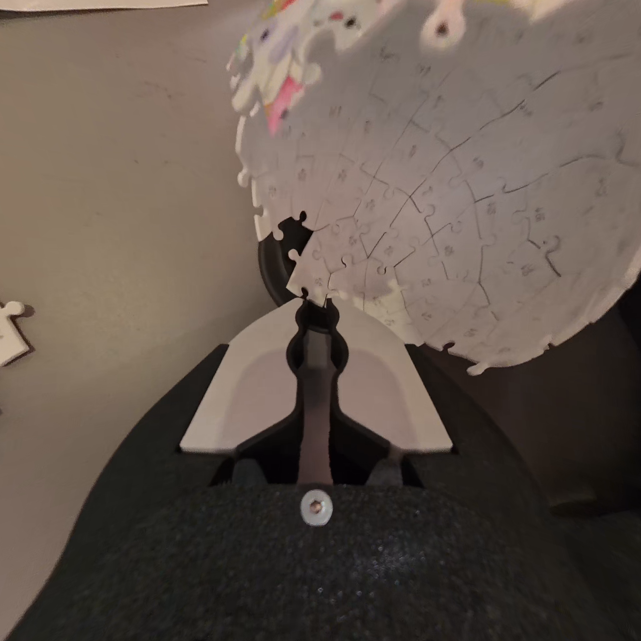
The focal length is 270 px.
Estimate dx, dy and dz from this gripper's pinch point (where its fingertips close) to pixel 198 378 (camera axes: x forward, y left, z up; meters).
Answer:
(-0.062, 0.036, -0.027)

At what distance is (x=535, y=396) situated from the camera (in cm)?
21.1

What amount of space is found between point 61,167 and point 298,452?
7.12 inches

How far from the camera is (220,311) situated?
14.1cm

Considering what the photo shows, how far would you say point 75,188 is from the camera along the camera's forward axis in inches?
4.94

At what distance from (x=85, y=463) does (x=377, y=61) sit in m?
0.178

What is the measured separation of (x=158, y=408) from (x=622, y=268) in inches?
4.81

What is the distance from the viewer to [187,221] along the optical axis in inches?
5.55

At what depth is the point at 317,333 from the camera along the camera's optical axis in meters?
0.157

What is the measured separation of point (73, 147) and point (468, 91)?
16.7cm

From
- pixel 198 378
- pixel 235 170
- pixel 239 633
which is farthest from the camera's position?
pixel 235 170

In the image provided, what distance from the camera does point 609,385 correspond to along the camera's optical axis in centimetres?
24.5

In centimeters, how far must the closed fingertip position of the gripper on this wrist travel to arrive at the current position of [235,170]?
9.0

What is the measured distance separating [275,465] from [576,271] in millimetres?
145

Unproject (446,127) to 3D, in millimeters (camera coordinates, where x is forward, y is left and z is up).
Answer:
(83, -39, 59)

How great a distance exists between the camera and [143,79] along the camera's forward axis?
0.464ft

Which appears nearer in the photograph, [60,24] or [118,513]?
[118,513]

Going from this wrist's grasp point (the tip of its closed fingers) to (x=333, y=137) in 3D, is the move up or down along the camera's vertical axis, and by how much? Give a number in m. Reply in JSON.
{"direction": "up", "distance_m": 0.055}

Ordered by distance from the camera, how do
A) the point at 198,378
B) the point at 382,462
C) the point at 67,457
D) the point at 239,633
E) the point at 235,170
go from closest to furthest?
1. the point at 239,633
2. the point at 382,462
3. the point at 198,378
4. the point at 67,457
5. the point at 235,170

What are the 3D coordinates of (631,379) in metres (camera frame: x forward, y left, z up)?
(0.257, -0.298, -0.056)

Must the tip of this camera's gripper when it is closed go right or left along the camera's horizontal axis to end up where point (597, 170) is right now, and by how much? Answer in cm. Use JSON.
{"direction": "right", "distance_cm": 6.9}

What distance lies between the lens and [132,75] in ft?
0.459

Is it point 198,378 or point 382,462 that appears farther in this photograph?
point 198,378

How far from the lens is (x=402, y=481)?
0.198 feet

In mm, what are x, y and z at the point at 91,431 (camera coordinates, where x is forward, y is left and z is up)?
(117, 100, -48)

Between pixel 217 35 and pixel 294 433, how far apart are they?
0.732 feet

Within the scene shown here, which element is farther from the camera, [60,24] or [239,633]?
[60,24]
